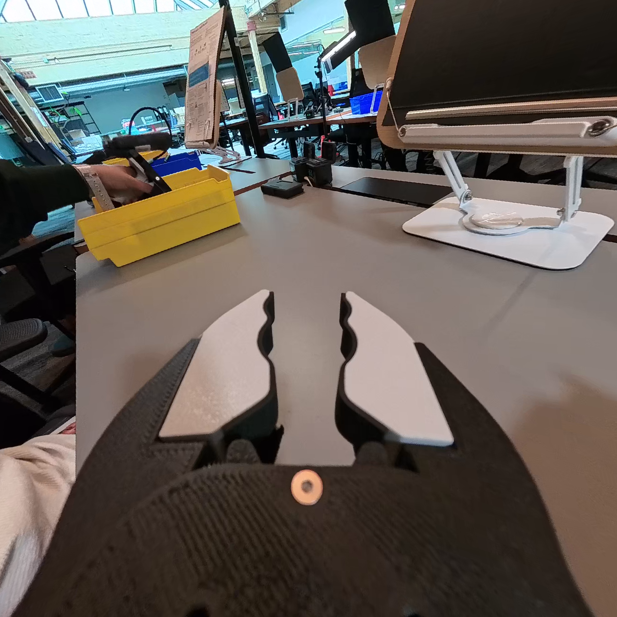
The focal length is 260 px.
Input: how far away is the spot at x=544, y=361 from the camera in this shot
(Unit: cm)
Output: 21 cm.
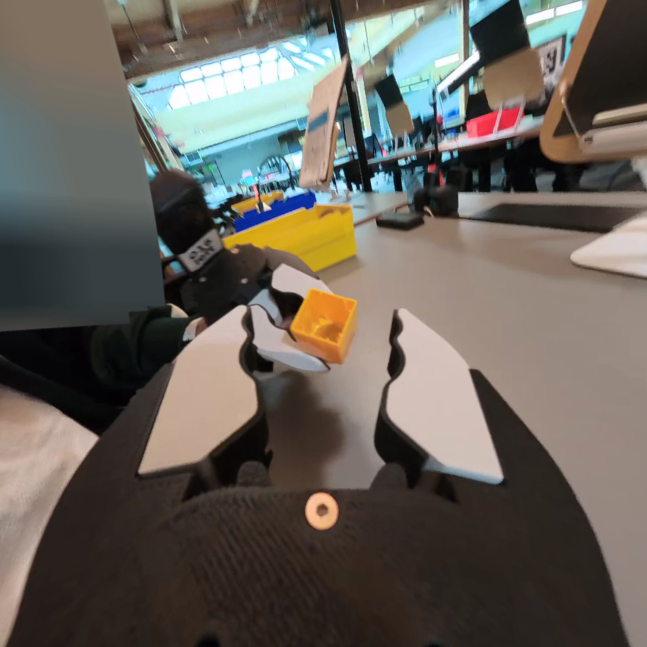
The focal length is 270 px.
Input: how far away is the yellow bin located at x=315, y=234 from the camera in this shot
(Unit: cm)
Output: 54 cm.
